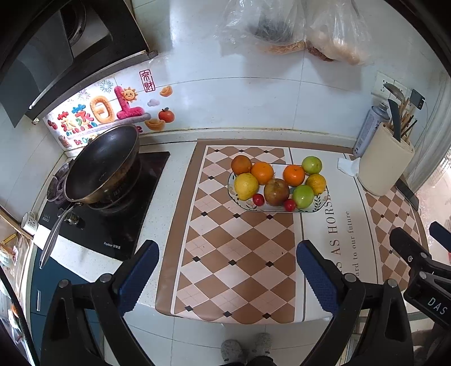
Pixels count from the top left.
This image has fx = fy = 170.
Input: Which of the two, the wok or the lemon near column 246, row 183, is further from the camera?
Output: It's the wok.
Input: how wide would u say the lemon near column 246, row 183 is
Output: I'd put it at 59 mm.
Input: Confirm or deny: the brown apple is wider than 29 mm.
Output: Yes
